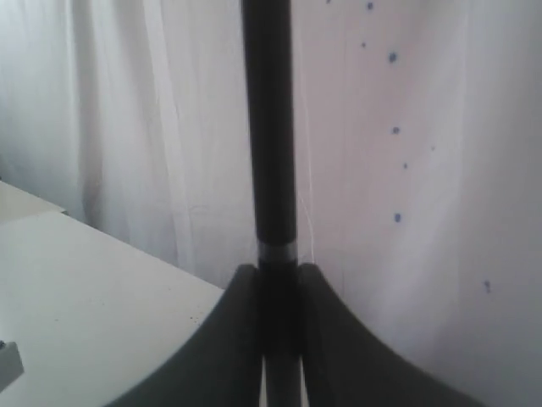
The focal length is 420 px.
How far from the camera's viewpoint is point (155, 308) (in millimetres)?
610

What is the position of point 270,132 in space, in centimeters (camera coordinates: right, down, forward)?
(0.0, -1.1, 8.8)

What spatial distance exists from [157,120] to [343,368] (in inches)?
32.47

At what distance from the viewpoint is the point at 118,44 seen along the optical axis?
2.926 feet

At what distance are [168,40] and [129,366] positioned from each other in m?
0.55

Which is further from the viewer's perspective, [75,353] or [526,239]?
[75,353]

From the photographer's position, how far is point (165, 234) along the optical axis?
2.970 ft

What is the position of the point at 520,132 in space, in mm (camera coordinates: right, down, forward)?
(232, -48, 391)

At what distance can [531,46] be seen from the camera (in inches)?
14.52

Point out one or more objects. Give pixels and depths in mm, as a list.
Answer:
- handle (269,127): 87 mm

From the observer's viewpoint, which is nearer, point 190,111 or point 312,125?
point 312,125

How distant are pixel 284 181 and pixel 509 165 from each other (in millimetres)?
386

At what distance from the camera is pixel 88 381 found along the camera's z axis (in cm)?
46.6

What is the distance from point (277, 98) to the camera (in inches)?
3.37

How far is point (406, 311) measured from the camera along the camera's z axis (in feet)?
1.69

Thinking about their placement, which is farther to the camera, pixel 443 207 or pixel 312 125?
pixel 312 125

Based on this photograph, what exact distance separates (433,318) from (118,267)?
1.718 ft

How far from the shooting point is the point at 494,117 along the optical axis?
1.322 feet
